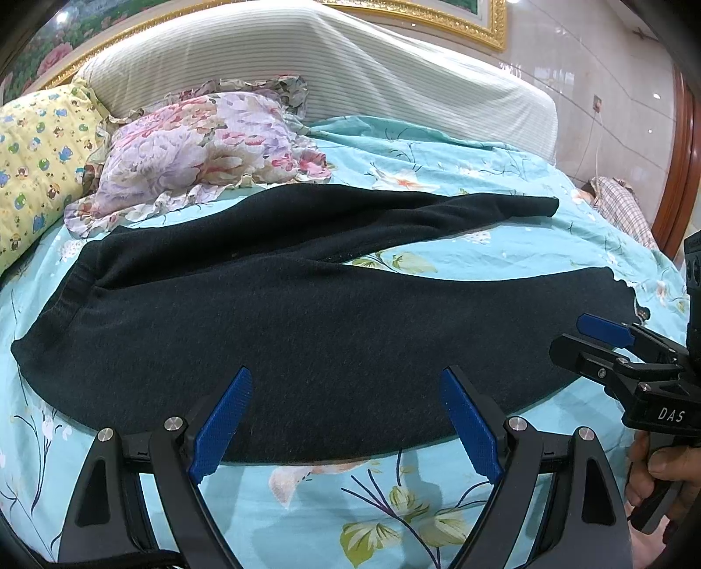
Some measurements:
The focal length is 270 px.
How far away from the viewer does the surface at column 225, row 299 sit? Reply in plain English.

The camera is 196 mm from the surface at column 225, row 299.

How far away from the viewer does the black pants @ column 306, row 332 sit? Reply in plain English.

The camera is 181 mm from the black pants @ column 306, row 332.

How far away from the viewer does the bed @ column 438, row 503 sit? Reply in plain English.

The camera is 102 mm from the bed @ column 438, row 503.

How far away from the viewer does the surface at column 221, row 251 sit? Reply in plain English.

The camera is 234 mm from the surface at column 221, row 251.

How far away from the viewer does the floral pillow @ column 205, row 153 sit? Reply in plain English.

The camera is 330 mm from the floral pillow @ column 205, row 153.

How far away from the viewer does the surface at column 441, row 168 sit? Reply in plain English.

The camera is 499 mm from the surface at column 441, row 168.

